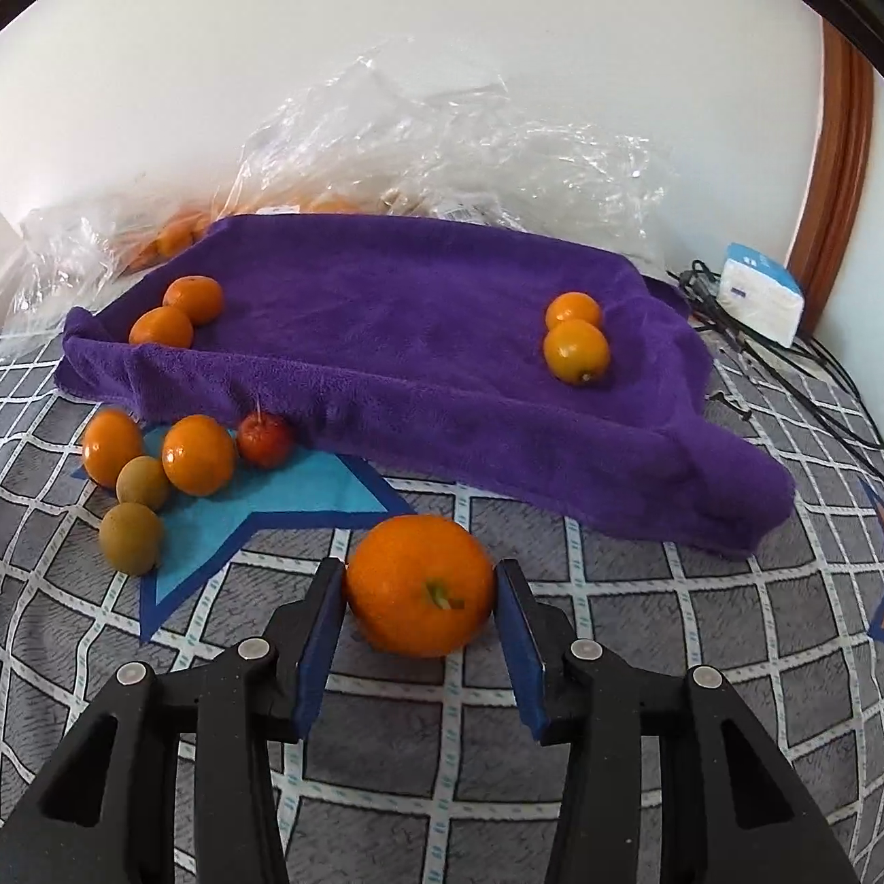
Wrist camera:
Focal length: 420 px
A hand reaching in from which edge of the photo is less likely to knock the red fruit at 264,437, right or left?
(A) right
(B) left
A
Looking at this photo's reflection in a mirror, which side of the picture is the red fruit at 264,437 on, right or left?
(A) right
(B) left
A
